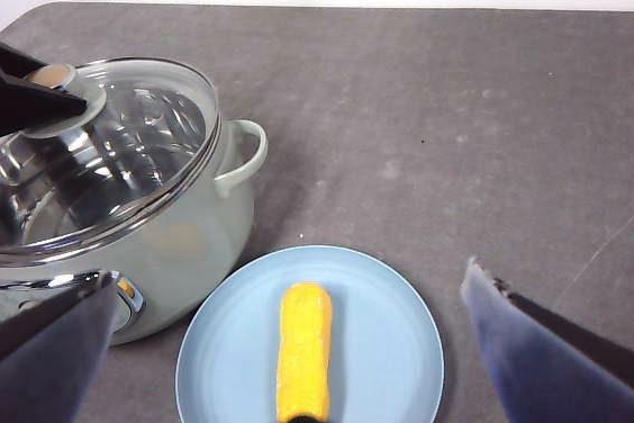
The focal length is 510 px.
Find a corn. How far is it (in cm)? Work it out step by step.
Location: (305, 315)
Opposite edges: (302, 414), (305, 282)
Size in the image = √((305 - 302)² + (414 - 282)²) = 132 px
Physical size ≈ 9.8 cm
Depth = focal length · physical size / size in the image = 510 · 9.8 / 132 = 37.9 cm
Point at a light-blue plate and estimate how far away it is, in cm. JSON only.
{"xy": [388, 360], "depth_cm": 38.8}
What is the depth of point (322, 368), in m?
0.361
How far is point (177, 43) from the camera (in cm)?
78.8
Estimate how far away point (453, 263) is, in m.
0.442
